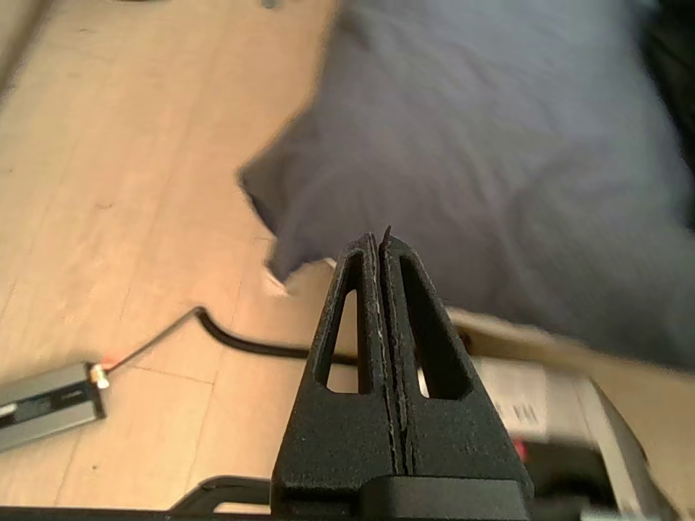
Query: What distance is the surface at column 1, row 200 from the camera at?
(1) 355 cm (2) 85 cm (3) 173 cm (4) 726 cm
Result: (2) 85 cm
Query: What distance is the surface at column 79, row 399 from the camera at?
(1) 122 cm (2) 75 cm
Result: (2) 75 cm
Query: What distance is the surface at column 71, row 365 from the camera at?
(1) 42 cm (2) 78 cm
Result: (2) 78 cm
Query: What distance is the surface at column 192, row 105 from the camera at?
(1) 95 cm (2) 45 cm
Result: (1) 95 cm
